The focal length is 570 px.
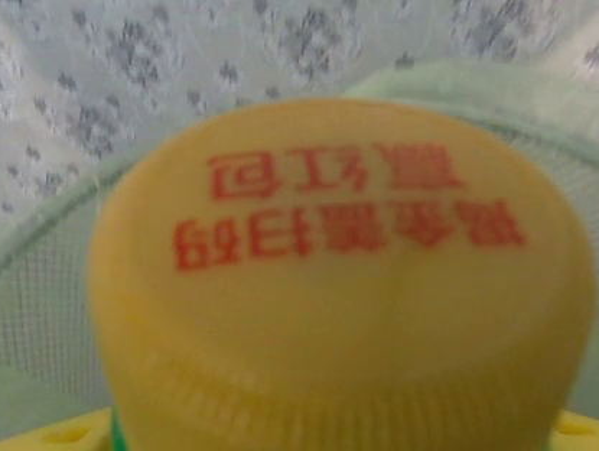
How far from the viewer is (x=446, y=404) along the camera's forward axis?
0.05 metres

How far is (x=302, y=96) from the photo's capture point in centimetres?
38.3

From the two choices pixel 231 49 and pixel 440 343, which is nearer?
pixel 440 343

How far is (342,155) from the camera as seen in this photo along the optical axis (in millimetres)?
67

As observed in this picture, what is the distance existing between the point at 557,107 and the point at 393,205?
160mm

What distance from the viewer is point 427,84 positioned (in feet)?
0.70

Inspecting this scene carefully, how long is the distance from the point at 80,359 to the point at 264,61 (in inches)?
8.77

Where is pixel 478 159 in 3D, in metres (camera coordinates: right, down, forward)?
(0.022, -0.008, 0.068)

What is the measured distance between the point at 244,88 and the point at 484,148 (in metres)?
0.33

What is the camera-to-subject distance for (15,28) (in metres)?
0.36

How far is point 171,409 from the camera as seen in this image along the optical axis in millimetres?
51

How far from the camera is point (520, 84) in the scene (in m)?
0.20

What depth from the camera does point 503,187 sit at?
65 millimetres

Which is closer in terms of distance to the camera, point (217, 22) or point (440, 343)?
point (440, 343)

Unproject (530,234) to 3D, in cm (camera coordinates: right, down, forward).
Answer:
(2.5, 0.1, 6.0)

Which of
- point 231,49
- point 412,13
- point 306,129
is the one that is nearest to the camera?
point 306,129

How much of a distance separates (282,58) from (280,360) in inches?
13.20

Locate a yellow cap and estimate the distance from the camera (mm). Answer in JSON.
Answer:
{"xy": [339, 307], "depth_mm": 53}
